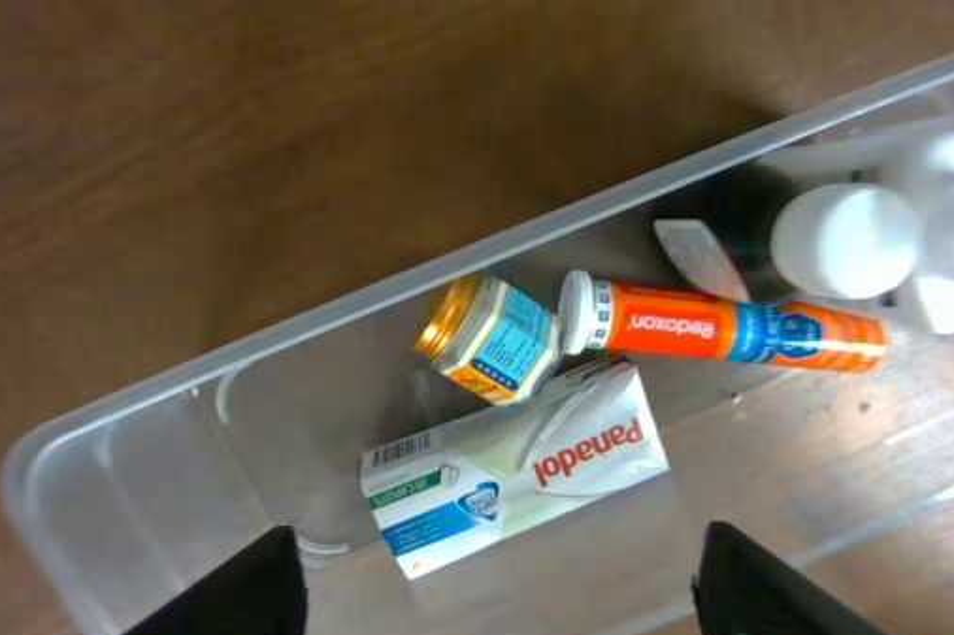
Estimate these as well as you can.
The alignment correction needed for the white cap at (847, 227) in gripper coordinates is 9cm right and 3cm up.
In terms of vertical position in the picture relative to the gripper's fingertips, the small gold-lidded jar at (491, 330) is further up.
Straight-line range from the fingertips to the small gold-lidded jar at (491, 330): 14cm.
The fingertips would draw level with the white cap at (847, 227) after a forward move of 8cm.
